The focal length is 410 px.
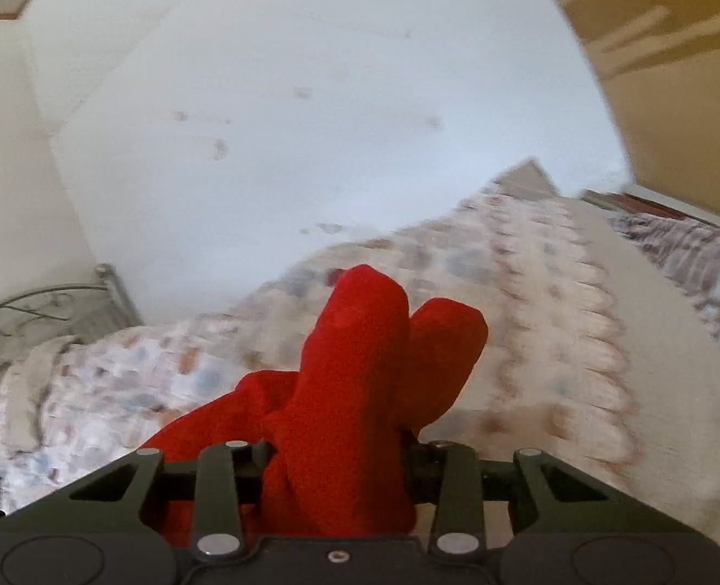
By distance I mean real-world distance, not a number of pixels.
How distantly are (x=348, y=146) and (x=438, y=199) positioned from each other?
358mm

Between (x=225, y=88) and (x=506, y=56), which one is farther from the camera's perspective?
(x=225, y=88)

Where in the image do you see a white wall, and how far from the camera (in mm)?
(307, 116), 1346 mm

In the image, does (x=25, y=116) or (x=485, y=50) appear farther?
(x=25, y=116)

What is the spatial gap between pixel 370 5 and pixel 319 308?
3.760 feet

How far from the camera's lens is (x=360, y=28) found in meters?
1.19

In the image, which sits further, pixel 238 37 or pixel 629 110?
pixel 238 37

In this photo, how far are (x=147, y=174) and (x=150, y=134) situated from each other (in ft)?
0.59

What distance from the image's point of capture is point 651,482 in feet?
0.60

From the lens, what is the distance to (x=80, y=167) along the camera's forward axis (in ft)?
5.43

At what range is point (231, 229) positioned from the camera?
1.57 m

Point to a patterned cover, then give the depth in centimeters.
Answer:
[526,291], 45.9 centimeters

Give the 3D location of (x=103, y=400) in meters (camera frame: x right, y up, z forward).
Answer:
(-0.509, -0.207, 0.673)

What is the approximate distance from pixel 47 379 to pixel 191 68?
1.26 m

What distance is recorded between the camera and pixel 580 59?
1036 mm

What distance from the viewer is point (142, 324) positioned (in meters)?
1.88

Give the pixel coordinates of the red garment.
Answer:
(362, 367)

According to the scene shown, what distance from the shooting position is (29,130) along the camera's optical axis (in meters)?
1.53

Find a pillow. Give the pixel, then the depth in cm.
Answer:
[29,389], 79.6 cm

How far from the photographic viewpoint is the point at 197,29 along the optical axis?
129.9 centimetres

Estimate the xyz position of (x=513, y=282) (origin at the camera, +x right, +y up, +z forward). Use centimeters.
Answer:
(19.0, 1.5, 48.2)
